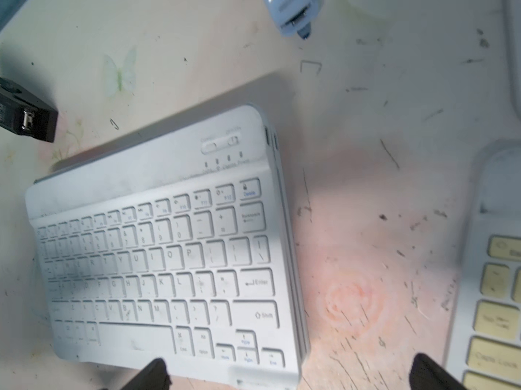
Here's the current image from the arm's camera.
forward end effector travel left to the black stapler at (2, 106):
0.17 m
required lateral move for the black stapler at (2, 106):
left
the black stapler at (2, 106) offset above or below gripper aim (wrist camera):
0.08 m up
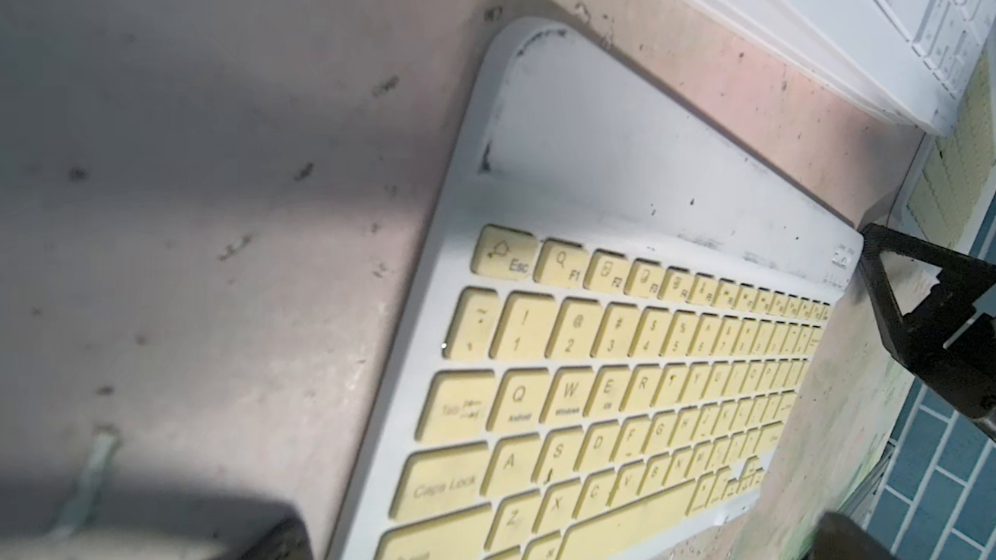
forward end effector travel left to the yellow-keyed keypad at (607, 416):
0.04 m
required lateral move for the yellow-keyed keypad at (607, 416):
right
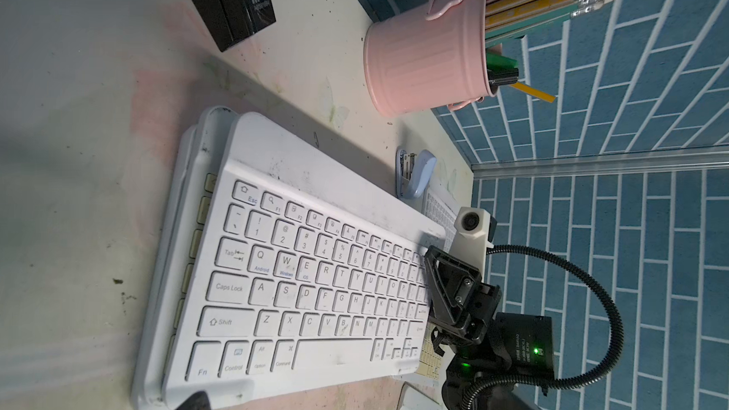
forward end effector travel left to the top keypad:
0.09 m
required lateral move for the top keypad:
left
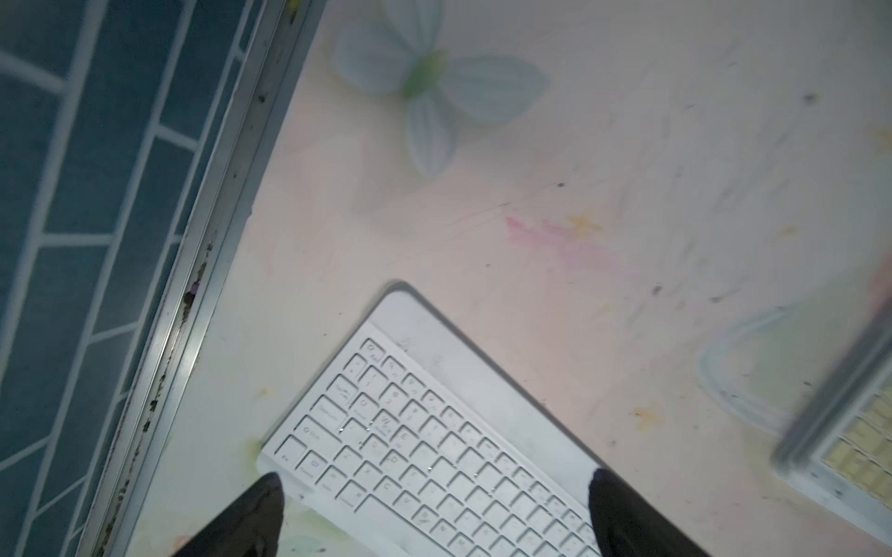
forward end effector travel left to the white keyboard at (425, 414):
0.09 m
